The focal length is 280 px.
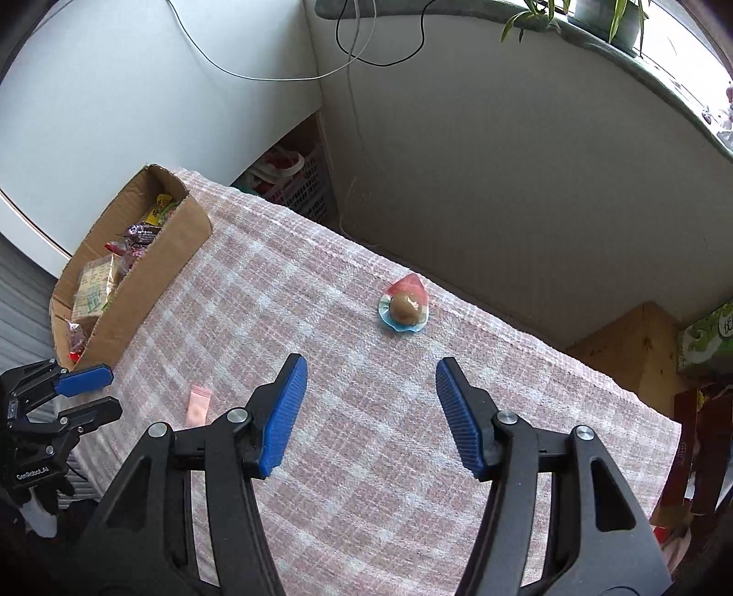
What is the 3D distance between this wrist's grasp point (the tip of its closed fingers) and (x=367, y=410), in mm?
91

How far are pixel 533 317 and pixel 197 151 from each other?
991 millimetres

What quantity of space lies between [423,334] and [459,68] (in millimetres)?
439

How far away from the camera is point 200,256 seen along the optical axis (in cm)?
27.4

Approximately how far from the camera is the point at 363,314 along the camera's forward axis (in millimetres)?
233

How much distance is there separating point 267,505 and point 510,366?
230 millimetres

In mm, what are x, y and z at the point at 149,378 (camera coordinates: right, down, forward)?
(-226, 91, 217)

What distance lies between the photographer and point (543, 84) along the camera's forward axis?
28.5 centimetres

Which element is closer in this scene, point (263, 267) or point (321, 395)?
point (321, 395)

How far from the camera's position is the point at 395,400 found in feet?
0.67

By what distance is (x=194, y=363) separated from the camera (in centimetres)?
22.4

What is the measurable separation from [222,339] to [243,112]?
0.45 meters

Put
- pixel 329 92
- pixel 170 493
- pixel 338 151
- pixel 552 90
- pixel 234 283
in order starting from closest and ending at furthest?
pixel 170 493 → pixel 234 283 → pixel 552 90 → pixel 329 92 → pixel 338 151

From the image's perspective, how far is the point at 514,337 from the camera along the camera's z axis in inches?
8.46

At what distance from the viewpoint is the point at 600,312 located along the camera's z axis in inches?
23.58

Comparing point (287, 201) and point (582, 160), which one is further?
point (287, 201)

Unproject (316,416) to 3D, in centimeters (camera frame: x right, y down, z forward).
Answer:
(-4.0, 9.8, 20.1)

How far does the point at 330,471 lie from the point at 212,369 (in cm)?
13.5

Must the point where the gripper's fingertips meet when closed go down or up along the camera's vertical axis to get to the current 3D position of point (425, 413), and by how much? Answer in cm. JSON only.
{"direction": "down", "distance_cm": 5.7}

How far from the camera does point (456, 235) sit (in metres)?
0.71

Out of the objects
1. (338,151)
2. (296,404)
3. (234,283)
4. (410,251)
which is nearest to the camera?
(296,404)

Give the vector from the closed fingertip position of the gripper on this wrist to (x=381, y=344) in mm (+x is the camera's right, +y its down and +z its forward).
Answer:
(9, 7, 92)

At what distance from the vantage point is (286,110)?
515 millimetres

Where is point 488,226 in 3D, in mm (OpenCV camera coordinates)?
(287, -152, 619)

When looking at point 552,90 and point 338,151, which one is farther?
point 338,151

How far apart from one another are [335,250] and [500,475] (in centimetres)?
23.3

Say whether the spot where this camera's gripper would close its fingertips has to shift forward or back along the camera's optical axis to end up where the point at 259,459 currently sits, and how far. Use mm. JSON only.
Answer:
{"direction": "back", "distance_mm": 68}
